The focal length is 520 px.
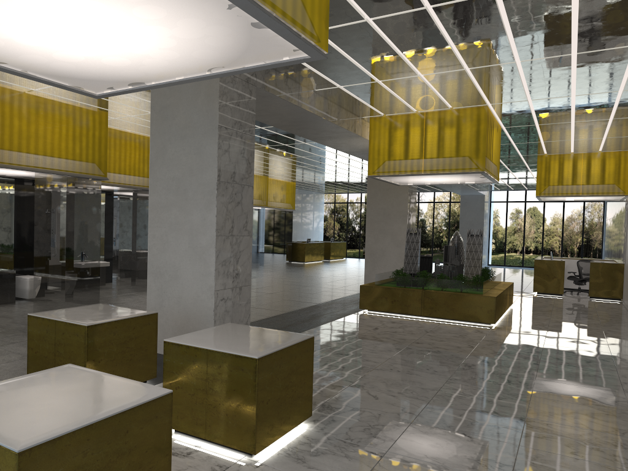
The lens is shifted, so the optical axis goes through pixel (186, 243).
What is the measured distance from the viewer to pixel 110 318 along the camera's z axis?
762cm

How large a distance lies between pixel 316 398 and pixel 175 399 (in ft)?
8.66

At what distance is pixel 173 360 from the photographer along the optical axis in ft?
20.4

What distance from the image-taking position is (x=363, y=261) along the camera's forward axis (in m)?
42.6

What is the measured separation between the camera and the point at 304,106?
12412 mm

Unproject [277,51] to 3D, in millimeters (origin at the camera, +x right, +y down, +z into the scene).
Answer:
(840, -1761, 4810)

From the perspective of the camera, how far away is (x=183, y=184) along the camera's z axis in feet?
32.5

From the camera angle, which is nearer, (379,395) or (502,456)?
(502,456)

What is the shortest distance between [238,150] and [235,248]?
187 centimetres

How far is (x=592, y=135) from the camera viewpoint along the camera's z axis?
57.7ft

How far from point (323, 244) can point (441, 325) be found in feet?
90.9

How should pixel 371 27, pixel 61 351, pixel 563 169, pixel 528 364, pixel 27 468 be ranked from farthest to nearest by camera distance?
pixel 563 169, pixel 528 364, pixel 371 27, pixel 61 351, pixel 27 468

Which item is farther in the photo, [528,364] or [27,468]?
[528,364]

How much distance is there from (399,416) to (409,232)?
11.7 meters

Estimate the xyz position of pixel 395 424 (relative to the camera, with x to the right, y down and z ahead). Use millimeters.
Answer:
(2724, 2368, 6863)

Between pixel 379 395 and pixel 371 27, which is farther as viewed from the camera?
pixel 371 27

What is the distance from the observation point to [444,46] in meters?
9.48

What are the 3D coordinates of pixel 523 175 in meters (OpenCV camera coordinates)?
(19.11, -3.88, 29.70)

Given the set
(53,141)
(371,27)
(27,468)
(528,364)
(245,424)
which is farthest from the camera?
(53,141)

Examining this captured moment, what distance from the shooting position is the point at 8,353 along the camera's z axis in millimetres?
10034

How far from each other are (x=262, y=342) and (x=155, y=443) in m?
2.42

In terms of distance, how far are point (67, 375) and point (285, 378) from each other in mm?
2667

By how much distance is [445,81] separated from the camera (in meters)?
11.7
